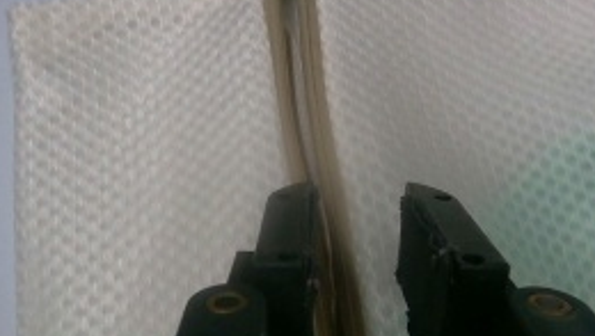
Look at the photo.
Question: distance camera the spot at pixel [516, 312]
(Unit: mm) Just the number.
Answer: 62

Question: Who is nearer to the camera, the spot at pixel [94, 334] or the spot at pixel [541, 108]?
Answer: spot at pixel [94, 334]

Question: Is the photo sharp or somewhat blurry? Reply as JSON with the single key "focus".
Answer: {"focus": "somewhat blurry"}

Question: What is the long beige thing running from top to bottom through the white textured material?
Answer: A zipper

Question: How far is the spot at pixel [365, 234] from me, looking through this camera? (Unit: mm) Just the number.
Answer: 134

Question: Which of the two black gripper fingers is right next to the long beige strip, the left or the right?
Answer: The left finger

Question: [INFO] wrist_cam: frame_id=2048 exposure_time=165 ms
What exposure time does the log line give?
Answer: The log line gives an exposure time of 165 ms.

